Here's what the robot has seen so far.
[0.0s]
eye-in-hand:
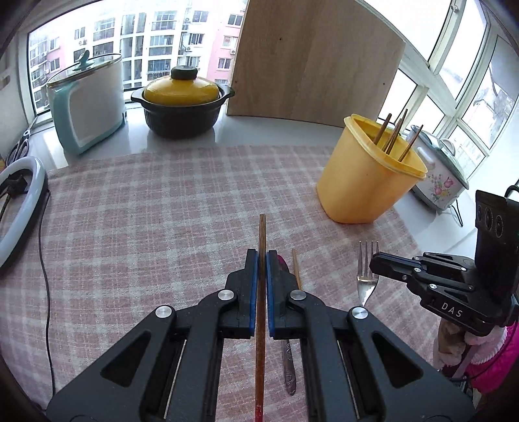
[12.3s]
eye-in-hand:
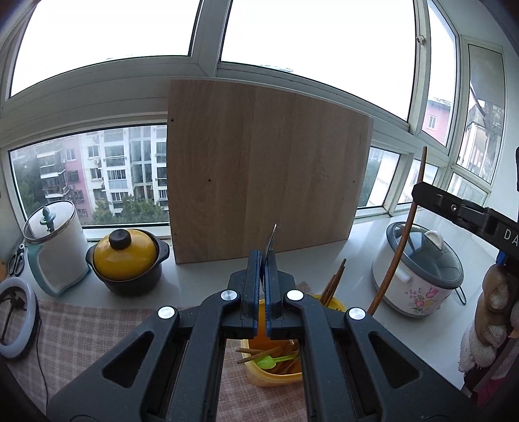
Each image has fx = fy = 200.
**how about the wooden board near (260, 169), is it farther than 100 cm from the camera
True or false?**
false

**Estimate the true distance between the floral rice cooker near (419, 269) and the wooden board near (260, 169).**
They're about 41.8 cm apart.

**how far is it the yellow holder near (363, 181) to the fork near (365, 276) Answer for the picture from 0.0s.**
I get 11.9 cm.

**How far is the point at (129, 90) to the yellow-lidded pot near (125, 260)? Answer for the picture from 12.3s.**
The distance is about 33.6 cm.

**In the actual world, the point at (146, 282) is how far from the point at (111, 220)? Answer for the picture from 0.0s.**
They're about 9.8 cm apart.

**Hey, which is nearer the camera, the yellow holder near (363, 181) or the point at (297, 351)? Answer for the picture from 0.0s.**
Going with the point at (297, 351).

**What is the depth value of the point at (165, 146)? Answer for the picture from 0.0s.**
I'd say 31.5 cm.

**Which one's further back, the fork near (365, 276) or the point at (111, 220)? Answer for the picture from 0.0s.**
The point at (111, 220) is deeper.

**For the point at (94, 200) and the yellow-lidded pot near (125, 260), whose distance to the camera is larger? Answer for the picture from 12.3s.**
the point at (94, 200)

